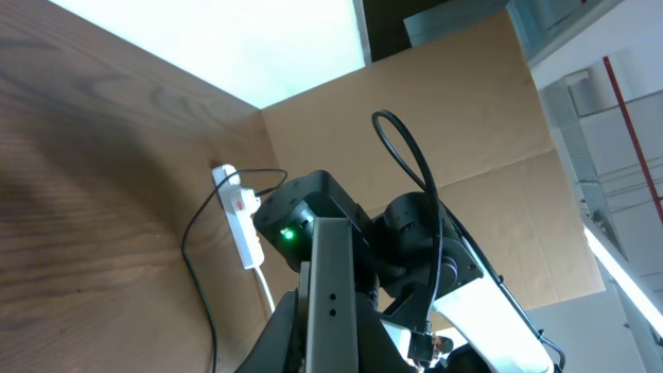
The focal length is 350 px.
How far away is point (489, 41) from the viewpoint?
3.112 feet

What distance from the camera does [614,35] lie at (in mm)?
1958

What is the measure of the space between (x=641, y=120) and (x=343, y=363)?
3.592 meters

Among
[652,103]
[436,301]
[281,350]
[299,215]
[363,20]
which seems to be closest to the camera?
[281,350]

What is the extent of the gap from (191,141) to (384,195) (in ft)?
1.901

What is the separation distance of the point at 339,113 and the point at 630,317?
355.9cm

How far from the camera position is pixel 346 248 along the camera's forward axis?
0.087 metres

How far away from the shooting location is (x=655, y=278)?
2797 mm

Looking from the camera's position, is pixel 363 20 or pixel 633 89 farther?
pixel 633 89

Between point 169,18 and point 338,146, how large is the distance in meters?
0.601

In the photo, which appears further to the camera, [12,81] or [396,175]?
[396,175]

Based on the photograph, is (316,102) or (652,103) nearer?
(316,102)

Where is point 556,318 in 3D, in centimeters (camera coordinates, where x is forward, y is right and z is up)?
(315.7, 209.7, -122.6)

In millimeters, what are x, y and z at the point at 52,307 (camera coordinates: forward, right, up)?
(306, -249, -108)

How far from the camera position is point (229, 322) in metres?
0.562

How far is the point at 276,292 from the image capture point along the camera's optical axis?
2.506ft

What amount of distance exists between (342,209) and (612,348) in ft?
13.279

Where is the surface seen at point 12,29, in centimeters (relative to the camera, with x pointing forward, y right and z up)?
(36.0, -33.2, 16.3)

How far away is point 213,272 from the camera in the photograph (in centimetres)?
56.7

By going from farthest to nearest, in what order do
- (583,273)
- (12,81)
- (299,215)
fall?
1. (583,273)
2. (12,81)
3. (299,215)

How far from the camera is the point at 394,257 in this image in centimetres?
26.8

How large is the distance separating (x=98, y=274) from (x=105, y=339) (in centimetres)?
6.6

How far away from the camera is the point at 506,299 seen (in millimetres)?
309
